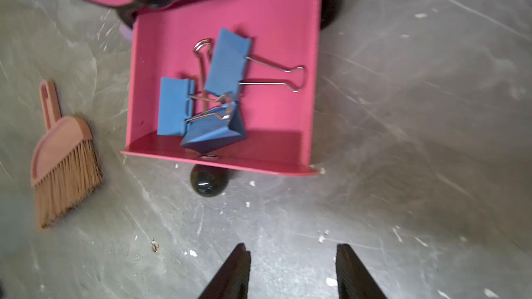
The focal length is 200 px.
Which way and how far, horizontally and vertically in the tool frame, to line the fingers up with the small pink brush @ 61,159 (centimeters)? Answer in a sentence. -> It's 29.8 centimeters left and 4.7 centimeters down in the gripper's frame.
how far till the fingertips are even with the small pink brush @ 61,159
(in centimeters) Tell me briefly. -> 15.6 centimeters ahead.
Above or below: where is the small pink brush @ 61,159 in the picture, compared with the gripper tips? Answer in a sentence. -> The small pink brush @ 61,159 appears above the gripper tips in the picture.
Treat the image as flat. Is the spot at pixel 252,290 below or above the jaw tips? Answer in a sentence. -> In the image, the spot at pixel 252,290 is below the jaw tips.
